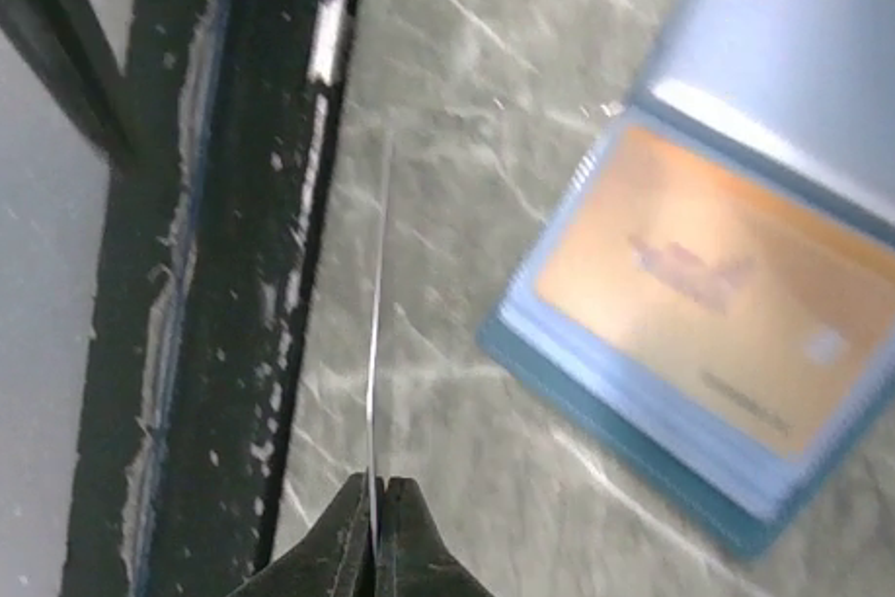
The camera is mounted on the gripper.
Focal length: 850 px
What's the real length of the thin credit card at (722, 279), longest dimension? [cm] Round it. 8 cm.
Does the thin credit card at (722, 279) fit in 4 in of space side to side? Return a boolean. True
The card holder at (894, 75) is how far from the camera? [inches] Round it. 8 in.
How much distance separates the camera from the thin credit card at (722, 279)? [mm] 216 mm.
